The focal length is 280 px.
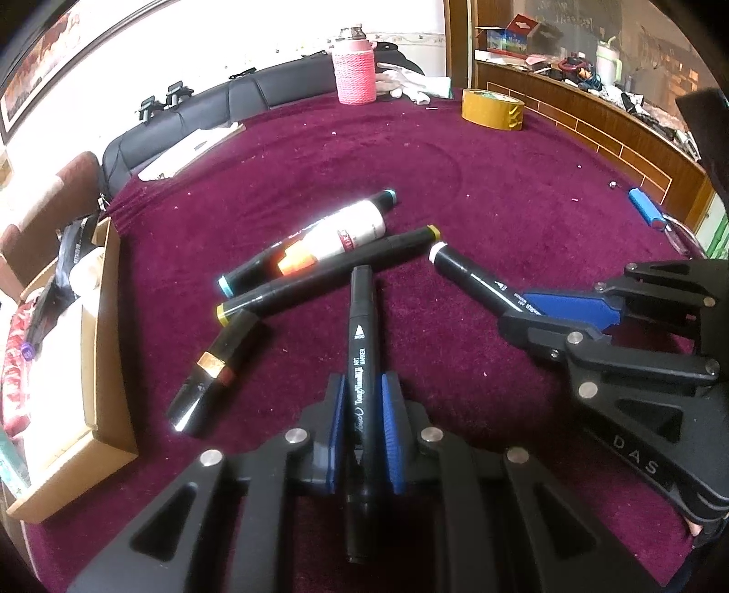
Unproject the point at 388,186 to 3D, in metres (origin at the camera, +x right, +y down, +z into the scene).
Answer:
(0.023, -0.109, 0.236)

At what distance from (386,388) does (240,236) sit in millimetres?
177

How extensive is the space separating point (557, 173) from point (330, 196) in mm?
277

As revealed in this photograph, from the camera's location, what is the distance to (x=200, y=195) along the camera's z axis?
277mm

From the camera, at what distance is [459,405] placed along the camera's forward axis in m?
0.118

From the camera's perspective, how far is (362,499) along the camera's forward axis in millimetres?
83

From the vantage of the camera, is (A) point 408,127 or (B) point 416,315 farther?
(A) point 408,127

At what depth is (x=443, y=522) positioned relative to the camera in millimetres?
47

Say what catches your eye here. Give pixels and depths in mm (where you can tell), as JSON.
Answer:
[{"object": "white bottle", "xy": [342, 235], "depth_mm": 163}, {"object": "black marker", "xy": [360, 347], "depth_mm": 123}, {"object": "teal-ended marker", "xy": [385, 201], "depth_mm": 205}, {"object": "yellow-ended marker", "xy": [328, 274], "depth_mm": 158}, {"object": "cardboard box", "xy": [98, 365]}]

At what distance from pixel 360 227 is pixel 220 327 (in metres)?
0.106

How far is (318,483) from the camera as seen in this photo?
62 millimetres

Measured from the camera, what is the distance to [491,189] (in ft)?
0.743

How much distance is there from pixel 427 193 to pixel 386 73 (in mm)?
439

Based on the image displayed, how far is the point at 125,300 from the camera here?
0.183 m

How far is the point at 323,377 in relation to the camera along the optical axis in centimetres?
13.3

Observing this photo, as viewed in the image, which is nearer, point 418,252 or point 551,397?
point 551,397

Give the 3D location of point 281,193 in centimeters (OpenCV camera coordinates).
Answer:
(-7.9, -10.9, 24.7)

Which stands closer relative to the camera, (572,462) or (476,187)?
(572,462)
